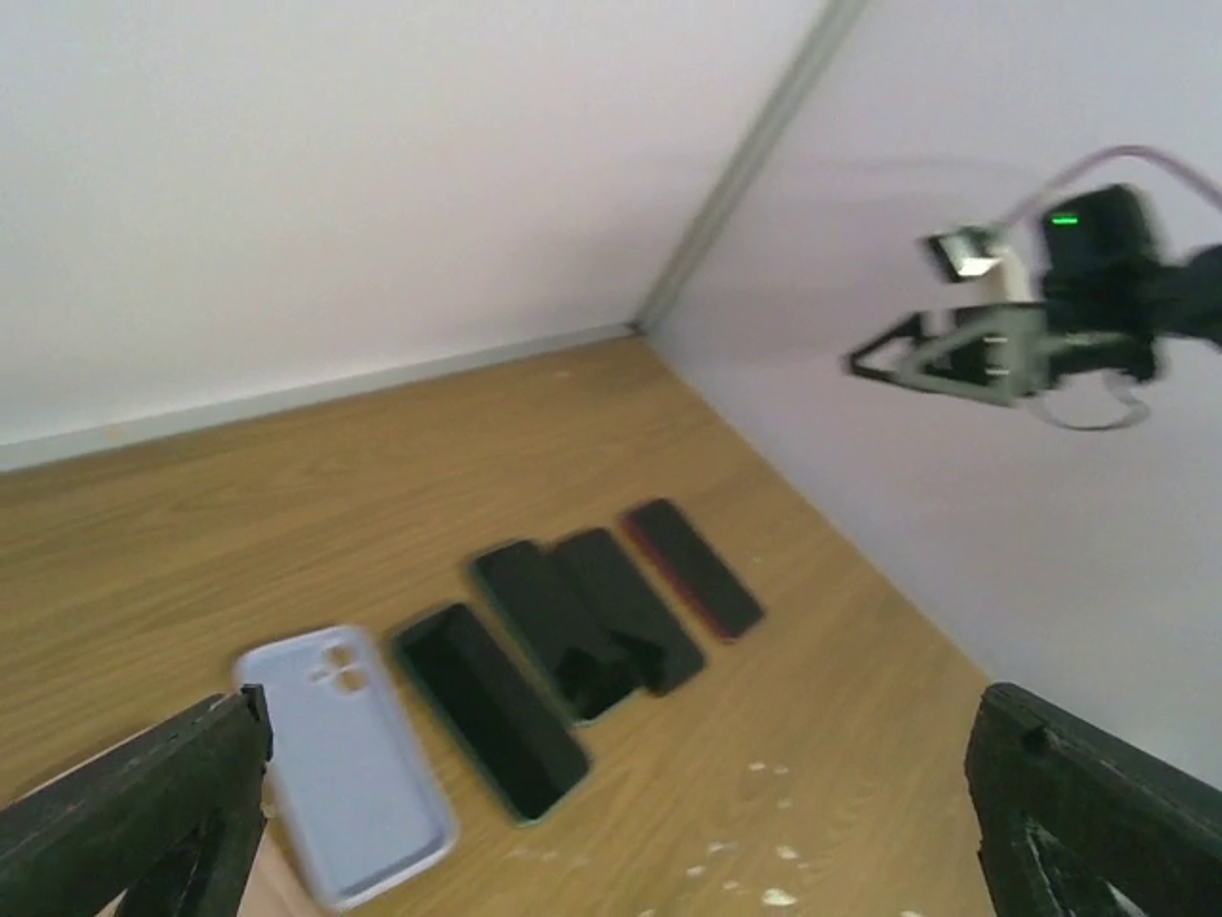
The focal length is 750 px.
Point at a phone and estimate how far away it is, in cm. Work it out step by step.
Location: (621, 600)
Edges: (573, 536), (682, 682)
Size in the image = √((682 − 573)² + (682 − 536)²) = 182 px
True size ≈ 14.5 cm
Depth = focal length × true size / size in the image = 750 × 14.5 / 182 = 59.8 cm
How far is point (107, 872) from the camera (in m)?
0.066
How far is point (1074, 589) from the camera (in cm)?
77.6
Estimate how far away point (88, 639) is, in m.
0.401
